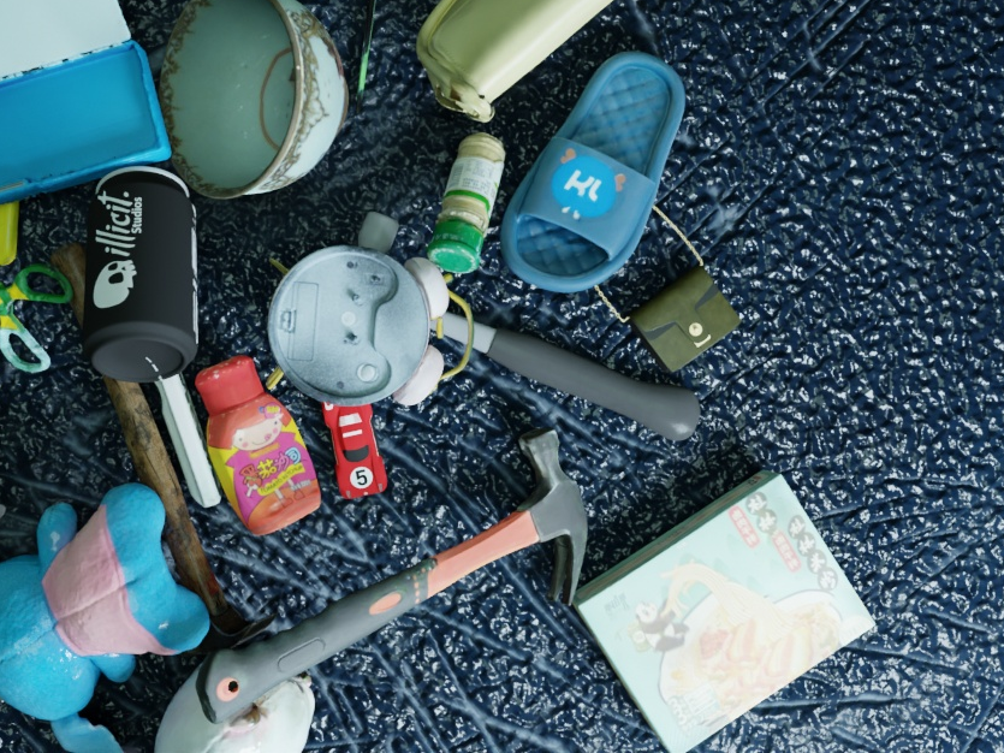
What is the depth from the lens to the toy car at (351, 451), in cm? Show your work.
Edge pixels: (347, 406), (365, 496)
Actual size across the view ~ 7.2 cm
Apparent size = sqrt((365 - 347)**2 + (496 - 406)**2) = 92 px
Focal length ~ 1100 px
Distance = focal length * actual size / apparent size = 1100 * 7.2 / 92 = 86.1 cm
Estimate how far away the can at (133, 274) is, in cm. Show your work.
Edge pixels: (140, 167), (140, 382)
Actual size across the view ~ 15.8 cm
Apparent size = 382 - 167 = 215 px
Distance = focal length * actual size / apparent size = 1100 * 15.8 / 215 = 80.8 cm
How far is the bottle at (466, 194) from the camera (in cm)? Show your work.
Edge pixels: (485, 133), (449, 272)
Actual size across the view ~ 11.2 cm
Apparent size = sqrt((485 - 449)**2 + (272 - 133)**2) = 144 px
Distance = focal length * actual size / apparent size = 1100 * 11.2 / 144 = 85.6 cm
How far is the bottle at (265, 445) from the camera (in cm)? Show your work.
Edge pixels: (220, 362), (287, 526)
Actual size across the view ~ 13.6 cm
Apparent size = sqrt((287 - 220)**2 + (526 - 362)**2) = 177 px
Distance = focal length * actual size / apparent size = 1100 * 13.6 / 177 = 84.5 cm
